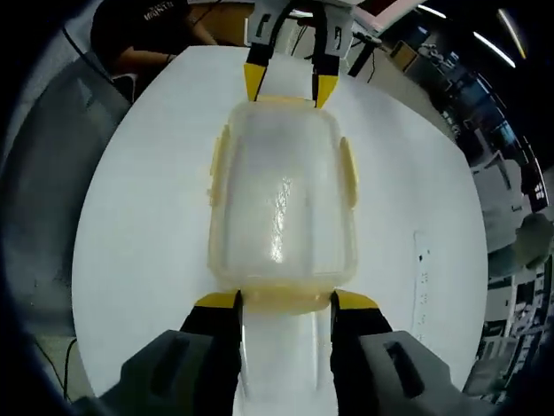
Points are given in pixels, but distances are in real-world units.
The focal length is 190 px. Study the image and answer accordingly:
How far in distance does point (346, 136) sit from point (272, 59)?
0.286 meters

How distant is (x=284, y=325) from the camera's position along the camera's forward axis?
19.5 cm

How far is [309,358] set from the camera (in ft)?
0.602

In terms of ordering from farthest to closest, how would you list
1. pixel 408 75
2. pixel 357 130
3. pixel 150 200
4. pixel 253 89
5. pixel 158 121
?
pixel 408 75 → pixel 357 130 → pixel 158 121 → pixel 150 200 → pixel 253 89

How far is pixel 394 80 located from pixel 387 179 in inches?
136.96

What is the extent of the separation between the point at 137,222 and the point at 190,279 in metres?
0.103

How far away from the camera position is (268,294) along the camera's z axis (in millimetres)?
112

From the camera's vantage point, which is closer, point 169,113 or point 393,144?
point 169,113

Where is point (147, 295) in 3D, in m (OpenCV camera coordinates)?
(-0.158, 0.106, 0.169)

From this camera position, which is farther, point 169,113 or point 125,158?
point 169,113

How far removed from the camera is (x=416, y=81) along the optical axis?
2723 millimetres

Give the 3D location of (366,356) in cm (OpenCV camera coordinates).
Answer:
(3.0, 5.1, 4.4)

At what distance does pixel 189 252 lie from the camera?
0.200 m

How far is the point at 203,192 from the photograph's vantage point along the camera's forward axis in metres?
0.226

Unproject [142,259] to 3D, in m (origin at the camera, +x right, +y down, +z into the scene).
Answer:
(-0.167, 0.063, 0.182)

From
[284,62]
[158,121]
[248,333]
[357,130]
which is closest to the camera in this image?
[248,333]

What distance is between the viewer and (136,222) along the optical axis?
0.635 ft

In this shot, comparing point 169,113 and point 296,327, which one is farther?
point 169,113

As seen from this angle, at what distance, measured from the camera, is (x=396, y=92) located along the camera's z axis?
204.2cm

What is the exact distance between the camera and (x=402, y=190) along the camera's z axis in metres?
0.308

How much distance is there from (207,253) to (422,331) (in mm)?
411

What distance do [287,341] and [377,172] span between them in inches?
12.12

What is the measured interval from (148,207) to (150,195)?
0.053ft
